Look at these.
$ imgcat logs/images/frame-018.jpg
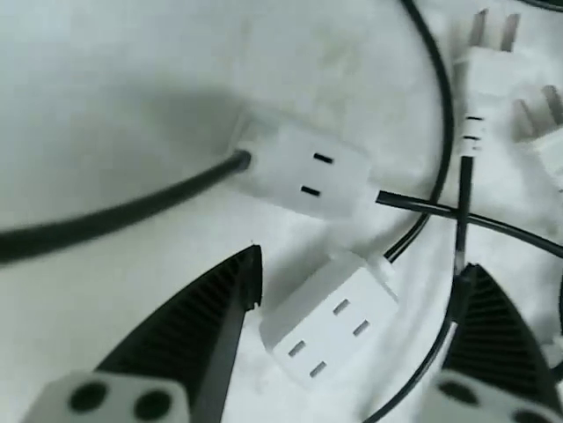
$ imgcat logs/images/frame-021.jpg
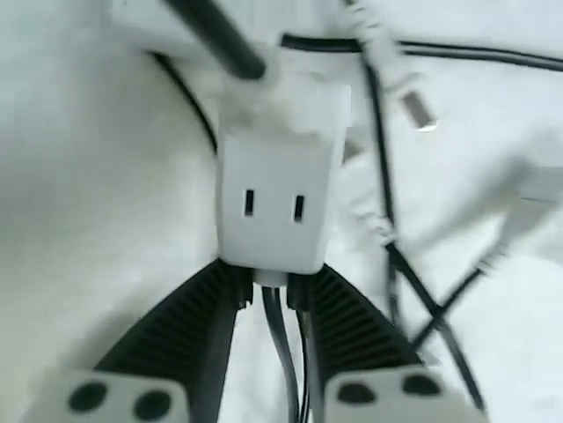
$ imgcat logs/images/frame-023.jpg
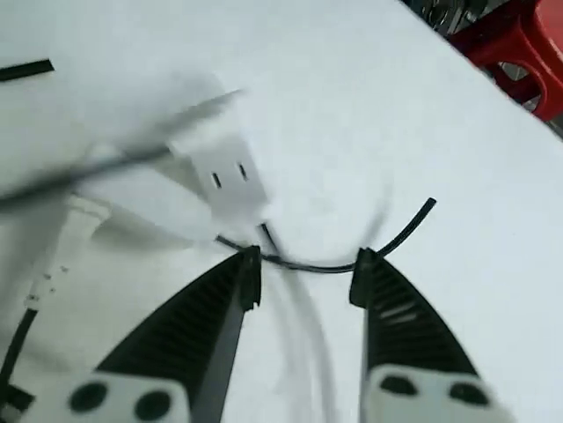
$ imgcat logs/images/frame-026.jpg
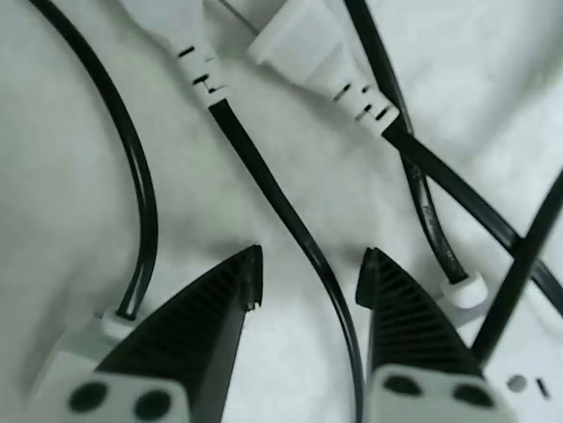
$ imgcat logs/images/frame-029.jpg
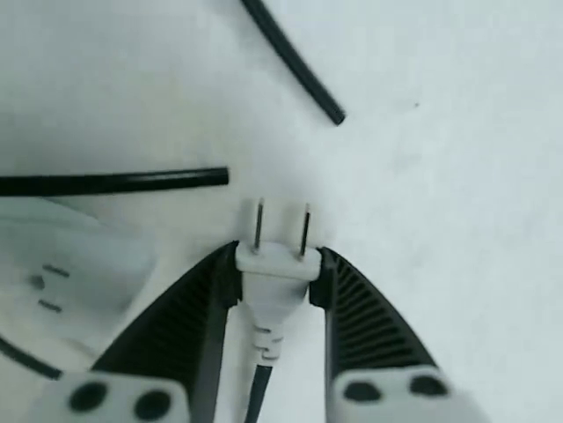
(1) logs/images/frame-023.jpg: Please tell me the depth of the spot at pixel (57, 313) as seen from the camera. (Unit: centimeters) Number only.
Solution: 15.3
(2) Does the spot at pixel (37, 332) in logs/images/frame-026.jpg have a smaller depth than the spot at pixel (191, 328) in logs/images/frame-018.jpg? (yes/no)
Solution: no
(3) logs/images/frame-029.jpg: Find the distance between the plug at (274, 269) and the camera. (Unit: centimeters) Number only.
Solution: 12.0
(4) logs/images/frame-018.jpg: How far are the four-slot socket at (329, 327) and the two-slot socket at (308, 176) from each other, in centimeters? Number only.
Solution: 5.5
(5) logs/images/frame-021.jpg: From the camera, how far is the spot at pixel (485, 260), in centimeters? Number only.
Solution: 19.0
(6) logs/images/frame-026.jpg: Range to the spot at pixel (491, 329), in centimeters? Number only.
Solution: 11.1
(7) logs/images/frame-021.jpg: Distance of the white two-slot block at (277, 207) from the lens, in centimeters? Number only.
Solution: 10.5
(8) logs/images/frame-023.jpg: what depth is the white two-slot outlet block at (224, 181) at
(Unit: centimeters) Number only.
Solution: 18.9
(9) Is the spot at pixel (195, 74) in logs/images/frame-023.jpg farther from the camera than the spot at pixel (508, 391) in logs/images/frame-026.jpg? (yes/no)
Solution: yes
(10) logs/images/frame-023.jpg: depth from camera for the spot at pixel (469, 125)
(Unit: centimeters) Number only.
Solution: 26.0
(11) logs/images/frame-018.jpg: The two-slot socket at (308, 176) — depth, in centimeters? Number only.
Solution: 14.6
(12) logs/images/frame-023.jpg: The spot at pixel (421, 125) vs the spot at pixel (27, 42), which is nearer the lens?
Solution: spot at pixel (27, 42)
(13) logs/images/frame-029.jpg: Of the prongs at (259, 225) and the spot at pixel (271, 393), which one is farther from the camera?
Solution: spot at pixel (271, 393)
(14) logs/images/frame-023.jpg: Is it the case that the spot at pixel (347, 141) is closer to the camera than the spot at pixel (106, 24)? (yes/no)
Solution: no
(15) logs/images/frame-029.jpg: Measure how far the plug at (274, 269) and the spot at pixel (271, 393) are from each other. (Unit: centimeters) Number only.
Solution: 7.2
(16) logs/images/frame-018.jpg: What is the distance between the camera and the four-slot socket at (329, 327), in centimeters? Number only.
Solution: 14.4
